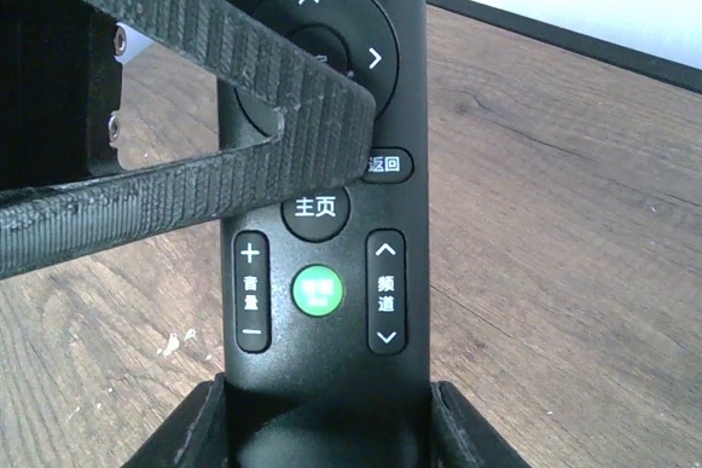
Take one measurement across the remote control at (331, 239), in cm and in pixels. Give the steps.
Actual span ≈ 3.7 cm
Edge pixels: (221, 241), (427, 239)
Apparent span = √((427 - 221)² + (241 - 239)²) = 206 px
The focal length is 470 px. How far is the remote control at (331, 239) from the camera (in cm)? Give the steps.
Distance from the camera = focal length · actual span / apparent span = 470 · 3.7 / 206 = 8.4 cm
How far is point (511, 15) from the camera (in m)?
0.435
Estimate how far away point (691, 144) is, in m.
0.305
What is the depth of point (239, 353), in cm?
8.4
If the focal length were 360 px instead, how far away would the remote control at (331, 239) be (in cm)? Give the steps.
Distance from the camera = focal length · actual span / apparent span = 360 · 3.7 / 206 = 6.5 cm
